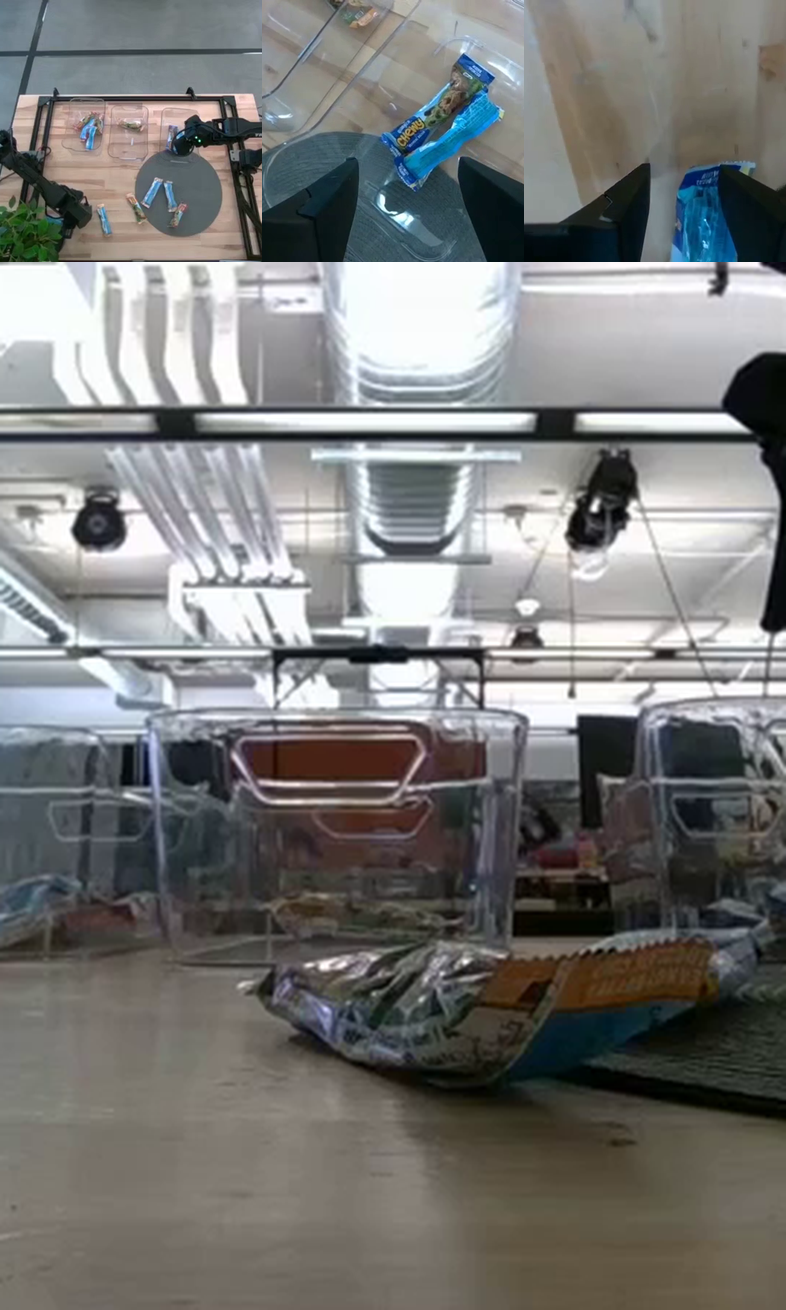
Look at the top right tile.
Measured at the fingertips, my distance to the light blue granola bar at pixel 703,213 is 1.9 centimetres.
